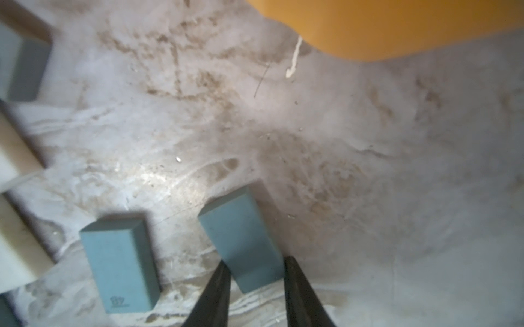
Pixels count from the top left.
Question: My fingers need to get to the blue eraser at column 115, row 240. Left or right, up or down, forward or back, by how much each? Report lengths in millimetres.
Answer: Left 63 mm, then up 23 mm, then back 5 mm.

